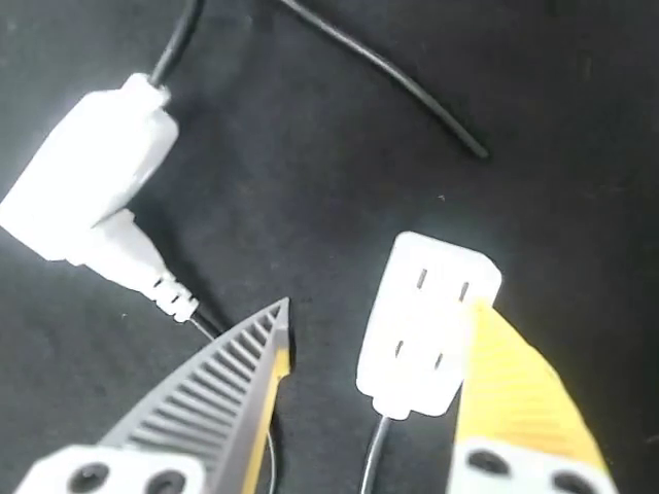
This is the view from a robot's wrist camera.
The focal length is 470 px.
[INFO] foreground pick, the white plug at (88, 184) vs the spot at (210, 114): the white plug at (88, 184)
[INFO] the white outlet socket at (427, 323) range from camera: 0.137 metres
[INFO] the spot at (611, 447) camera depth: 0.156 metres
